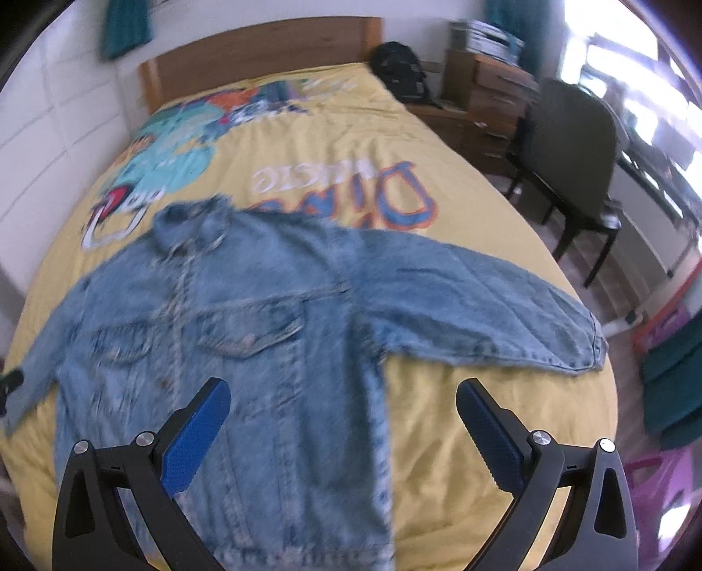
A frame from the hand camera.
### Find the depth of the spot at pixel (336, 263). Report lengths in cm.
About 35.6 centimeters

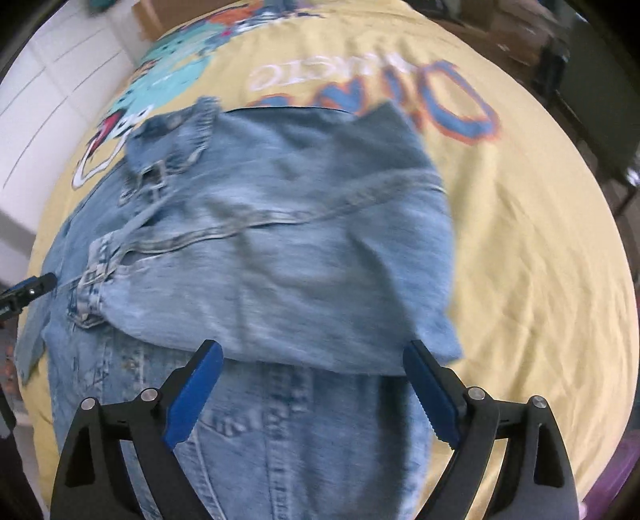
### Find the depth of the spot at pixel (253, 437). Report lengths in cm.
About 14.4 centimeters

